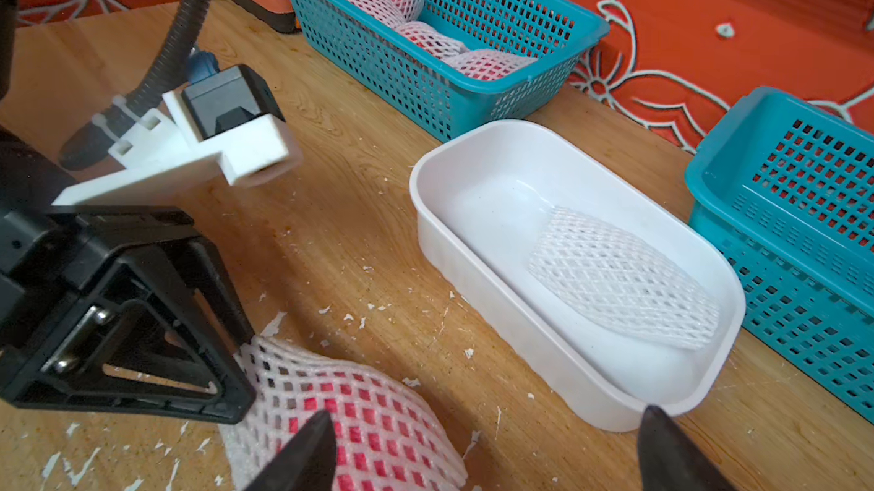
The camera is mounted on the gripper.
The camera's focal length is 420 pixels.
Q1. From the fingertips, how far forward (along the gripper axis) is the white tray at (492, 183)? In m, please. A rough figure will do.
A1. about 0.31 meters

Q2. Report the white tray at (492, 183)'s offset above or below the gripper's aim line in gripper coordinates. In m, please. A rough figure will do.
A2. 0.09 meters down

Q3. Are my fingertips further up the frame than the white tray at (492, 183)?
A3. no

